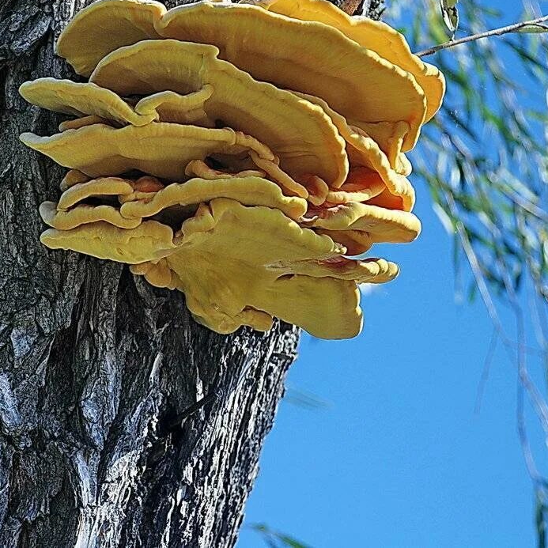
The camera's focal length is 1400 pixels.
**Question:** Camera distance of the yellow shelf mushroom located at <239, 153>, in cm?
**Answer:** 111.6 centimetres

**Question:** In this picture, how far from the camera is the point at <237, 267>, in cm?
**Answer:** 117.4 centimetres

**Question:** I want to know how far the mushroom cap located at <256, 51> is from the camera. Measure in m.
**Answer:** 1.077 metres

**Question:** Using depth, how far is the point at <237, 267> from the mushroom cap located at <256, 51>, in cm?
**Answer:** 19.5 centimetres

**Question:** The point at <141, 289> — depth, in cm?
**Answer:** 122.0 centimetres

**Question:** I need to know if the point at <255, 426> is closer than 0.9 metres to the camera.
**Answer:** No

